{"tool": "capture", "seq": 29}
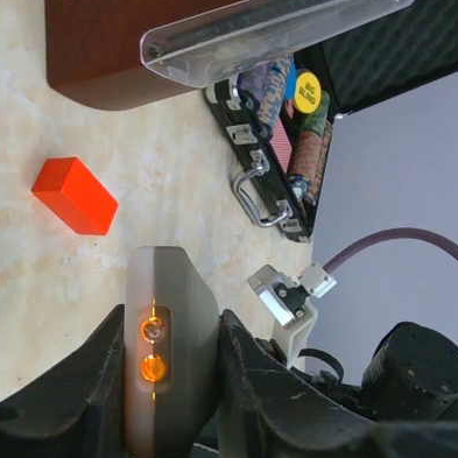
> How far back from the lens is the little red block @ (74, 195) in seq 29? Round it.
30 centimeters
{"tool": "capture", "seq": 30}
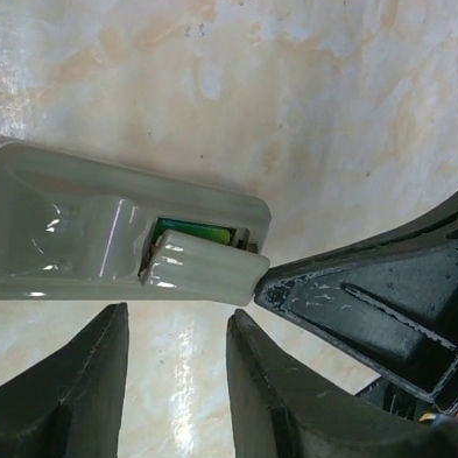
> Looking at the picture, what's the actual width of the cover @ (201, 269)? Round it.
2 centimeters
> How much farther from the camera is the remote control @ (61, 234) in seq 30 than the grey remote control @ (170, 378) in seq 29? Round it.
5 centimeters
